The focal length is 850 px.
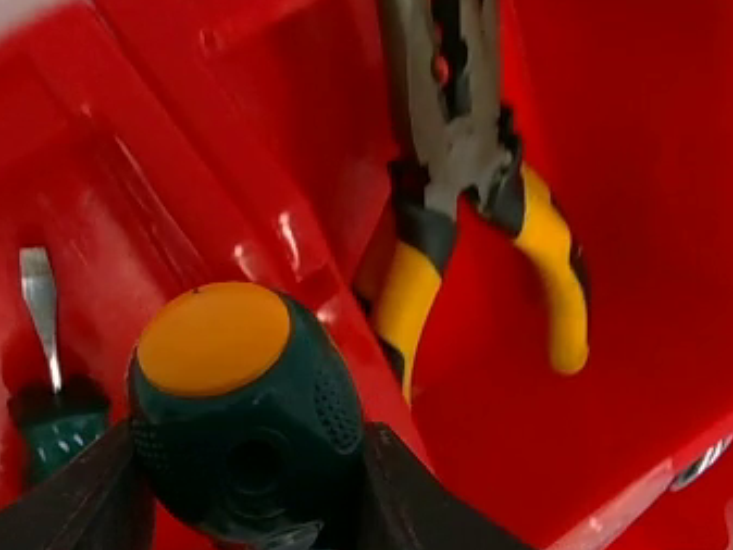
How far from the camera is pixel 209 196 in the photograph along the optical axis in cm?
15.0

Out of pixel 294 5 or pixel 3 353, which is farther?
pixel 3 353

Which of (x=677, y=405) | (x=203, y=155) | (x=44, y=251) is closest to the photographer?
(x=203, y=155)

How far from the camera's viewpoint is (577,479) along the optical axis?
0.24 m

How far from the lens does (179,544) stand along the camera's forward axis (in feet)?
0.83

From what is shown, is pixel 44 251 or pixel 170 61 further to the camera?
pixel 44 251

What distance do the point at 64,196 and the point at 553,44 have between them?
139mm

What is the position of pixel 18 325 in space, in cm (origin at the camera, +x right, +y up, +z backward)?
(-8.8, -1.2, -20.6)

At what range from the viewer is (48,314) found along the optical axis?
201mm

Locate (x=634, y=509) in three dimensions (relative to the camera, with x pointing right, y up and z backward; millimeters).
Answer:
(74, -66, -240)

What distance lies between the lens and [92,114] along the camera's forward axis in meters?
0.15

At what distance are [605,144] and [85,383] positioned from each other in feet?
0.52

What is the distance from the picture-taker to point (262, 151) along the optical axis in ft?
0.49

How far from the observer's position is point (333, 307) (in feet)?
0.53

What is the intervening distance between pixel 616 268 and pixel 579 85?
6.1cm

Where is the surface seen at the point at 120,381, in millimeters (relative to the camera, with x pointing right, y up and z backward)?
(-67, -29, -226)

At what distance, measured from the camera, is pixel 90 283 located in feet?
0.70

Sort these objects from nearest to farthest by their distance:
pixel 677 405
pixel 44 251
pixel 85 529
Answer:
pixel 85 529 → pixel 44 251 → pixel 677 405

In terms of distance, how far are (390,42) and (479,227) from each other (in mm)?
97

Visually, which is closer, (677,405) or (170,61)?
(170,61)

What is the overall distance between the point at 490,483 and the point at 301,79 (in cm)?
12.4

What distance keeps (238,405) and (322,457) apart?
15 millimetres

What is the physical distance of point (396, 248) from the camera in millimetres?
207
